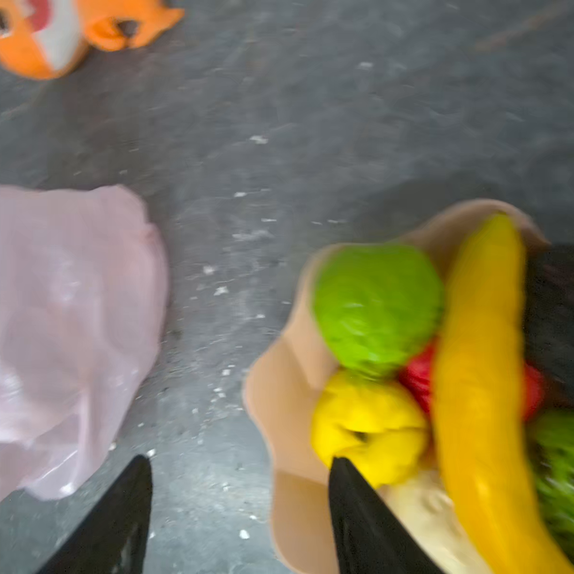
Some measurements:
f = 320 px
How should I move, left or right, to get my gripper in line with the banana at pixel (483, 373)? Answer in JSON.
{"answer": "right"}
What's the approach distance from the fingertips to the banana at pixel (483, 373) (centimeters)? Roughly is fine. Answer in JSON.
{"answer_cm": 6}
